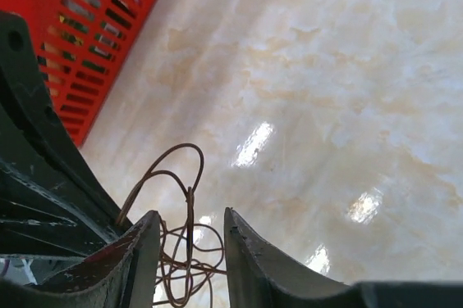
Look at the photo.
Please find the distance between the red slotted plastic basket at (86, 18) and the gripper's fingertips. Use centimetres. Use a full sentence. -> The gap from the gripper tips to the red slotted plastic basket at (86, 18) is around 29.0 centimetres.
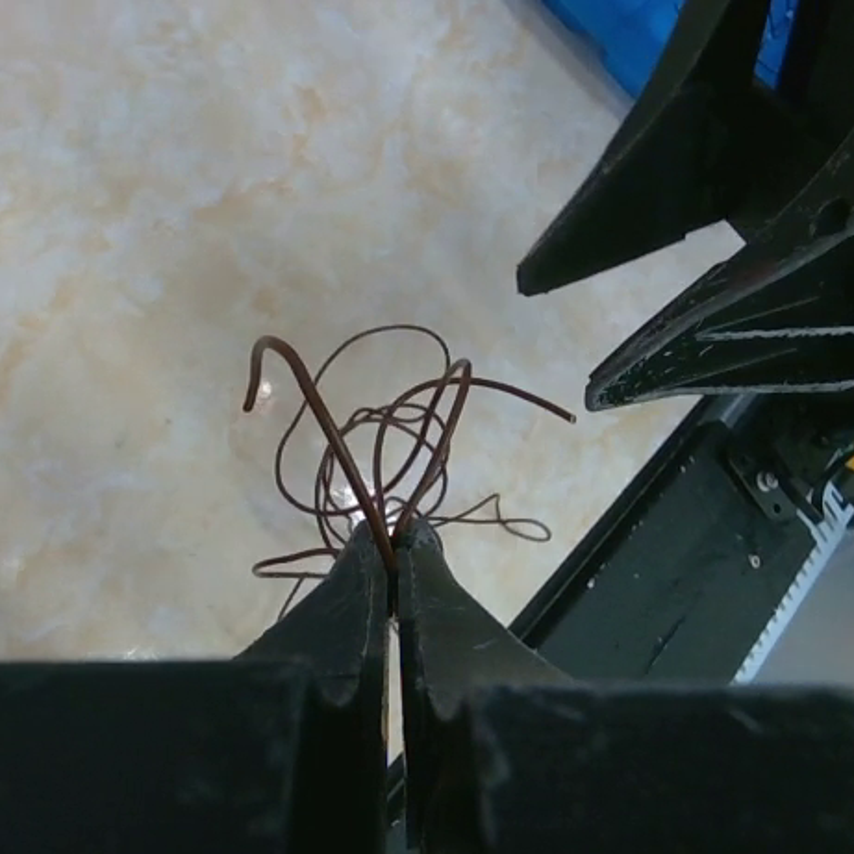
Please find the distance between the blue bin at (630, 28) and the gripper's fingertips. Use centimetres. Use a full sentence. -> The gap from the gripper tips to the blue bin at (630, 28) is around 40.1 centimetres.
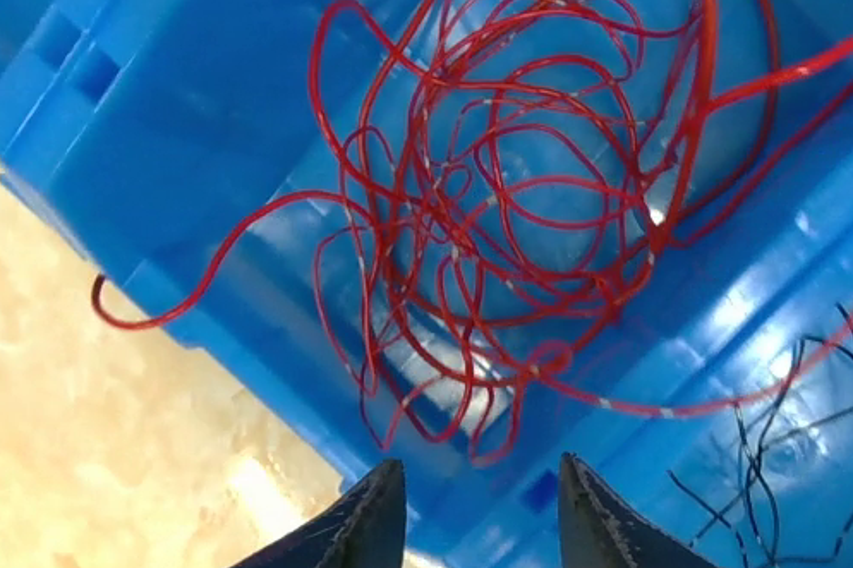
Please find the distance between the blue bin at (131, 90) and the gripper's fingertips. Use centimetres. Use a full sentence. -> The gap from the gripper tips to the blue bin at (131, 90) is around 12.1 centimetres.
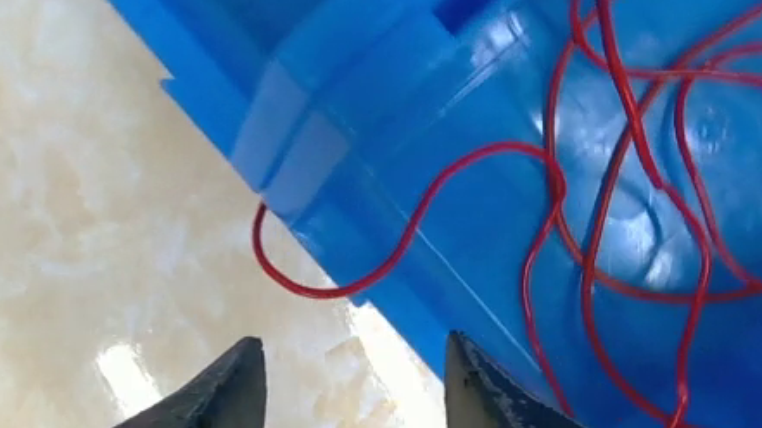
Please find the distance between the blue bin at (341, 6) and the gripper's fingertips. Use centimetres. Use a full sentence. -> The gap from the gripper tips to the blue bin at (341, 6) is around 7.1 centimetres.
